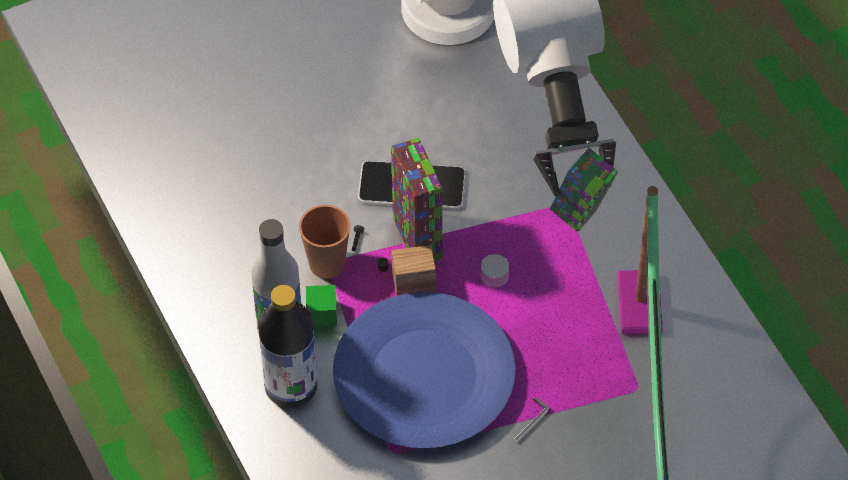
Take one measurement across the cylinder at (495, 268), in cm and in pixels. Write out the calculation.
Physical span ≈ 4.4 cm
Endpoints: (495, 254), (495, 287)
Span in the image = 287 - 254 = 33 px
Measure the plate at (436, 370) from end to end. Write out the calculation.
Physical span ≈ 23.3 cm
Endpoints: (333, 370), (514, 370)
Span in the image = 514 - 333 = 181 px
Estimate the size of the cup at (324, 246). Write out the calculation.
Physical span ≈ 9.9 cm
Endpoints: (324, 205), (324, 278)
Span in the image = 278 - 205 = 73 px
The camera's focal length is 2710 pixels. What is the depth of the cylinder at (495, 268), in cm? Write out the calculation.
Depth = focal length * physical span / span in the image = 2710 * 4.4 / 33 = 361.3 cm
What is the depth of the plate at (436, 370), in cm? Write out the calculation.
Depth = focal length * physical span / span in the image = 2710 * 23.3 / 181 = 348.9 cm
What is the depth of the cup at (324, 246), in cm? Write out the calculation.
Depth = focal length * physical span / span in the image = 2710 * 9.9 / 73 = 367.5 cm
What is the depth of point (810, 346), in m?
4.393
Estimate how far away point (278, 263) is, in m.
3.386
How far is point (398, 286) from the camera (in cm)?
354.5
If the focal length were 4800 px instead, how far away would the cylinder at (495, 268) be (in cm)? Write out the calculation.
Depth = focal length * physical span / span in the image = 4800 * 4.4 / 33 = 640.0 cm
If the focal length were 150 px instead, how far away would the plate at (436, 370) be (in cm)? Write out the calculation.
Depth = focal length * physical span / span in the image = 150 * 23.3 / 181 = 19.3 cm
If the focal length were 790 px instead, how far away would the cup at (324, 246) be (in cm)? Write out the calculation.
Depth = focal length * physical span / span in the image = 790 * 9.9 / 73 = 107.1 cm
